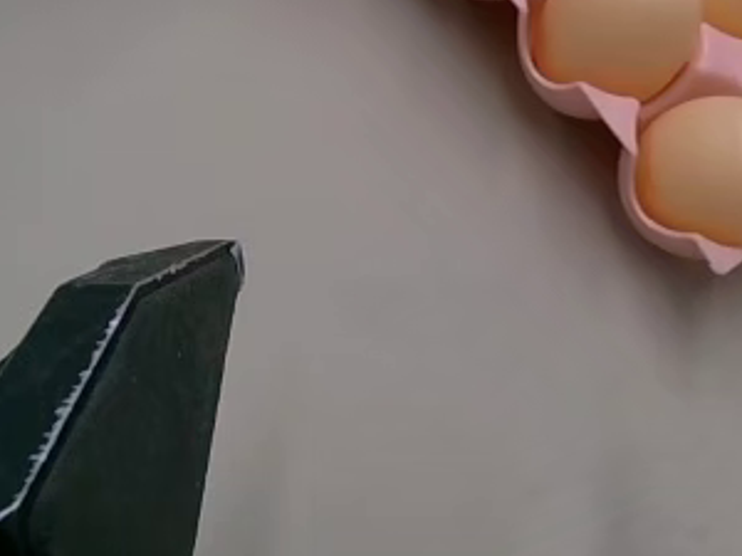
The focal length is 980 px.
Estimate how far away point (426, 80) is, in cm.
26.4
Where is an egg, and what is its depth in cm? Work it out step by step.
Pixel: (725, 174)
Edge pixels: (707, 237), (741, 100)
Apparent size = √((741 − 707)² + (237 − 100)²) = 141 px
Physical size ≈ 3.5 cm
Depth = focal length × physical size ÷ apparent size = 980 × 3.5 ÷ 141 = 24.3 cm
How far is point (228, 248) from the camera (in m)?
0.103
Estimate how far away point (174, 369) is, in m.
0.083
